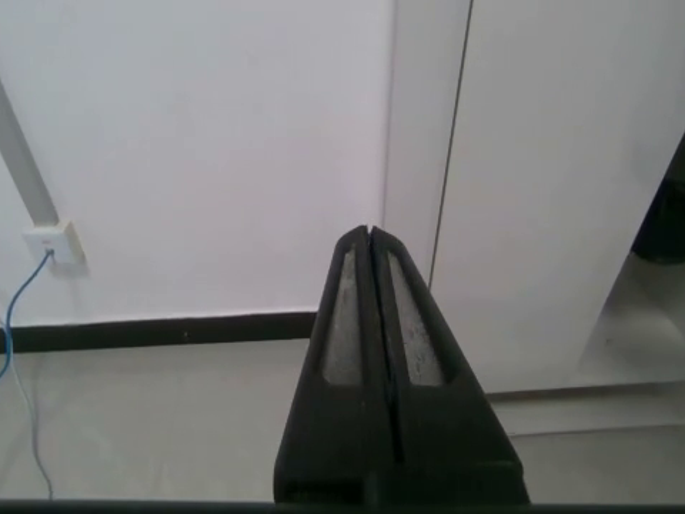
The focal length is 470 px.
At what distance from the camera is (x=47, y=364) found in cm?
77.2

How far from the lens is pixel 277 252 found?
0.73 meters

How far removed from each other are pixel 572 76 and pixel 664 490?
24.98 inches

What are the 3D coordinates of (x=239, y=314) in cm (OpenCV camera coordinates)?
(-17.9, 9.8, 79.0)

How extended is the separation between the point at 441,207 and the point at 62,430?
2.173ft

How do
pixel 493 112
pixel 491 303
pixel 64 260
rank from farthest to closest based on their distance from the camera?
pixel 64 260 → pixel 491 303 → pixel 493 112

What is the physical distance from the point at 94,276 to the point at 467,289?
56.6 centimetres

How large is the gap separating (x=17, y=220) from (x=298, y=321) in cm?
45.1

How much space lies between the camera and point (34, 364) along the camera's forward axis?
76.9 centimetres

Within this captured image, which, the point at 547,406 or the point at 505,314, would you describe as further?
the point at 547,406

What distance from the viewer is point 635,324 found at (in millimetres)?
733

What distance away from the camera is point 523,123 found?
401 mm

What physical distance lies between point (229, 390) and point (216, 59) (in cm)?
49.6

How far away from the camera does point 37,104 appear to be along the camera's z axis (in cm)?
56.8

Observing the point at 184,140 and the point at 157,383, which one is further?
the point at 157,383

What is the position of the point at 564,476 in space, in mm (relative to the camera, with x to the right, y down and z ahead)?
(327, 324, 686)

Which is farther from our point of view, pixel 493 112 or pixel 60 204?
pixel 60 204

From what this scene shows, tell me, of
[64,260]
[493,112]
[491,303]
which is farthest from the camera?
[64,260]

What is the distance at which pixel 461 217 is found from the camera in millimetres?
450

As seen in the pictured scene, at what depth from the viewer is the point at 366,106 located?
0.61 metres

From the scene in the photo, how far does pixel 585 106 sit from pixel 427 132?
13.6 cm

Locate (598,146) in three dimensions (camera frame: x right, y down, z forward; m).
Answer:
(0.230, -0.100, 0.424)

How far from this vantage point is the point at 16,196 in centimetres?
62.8
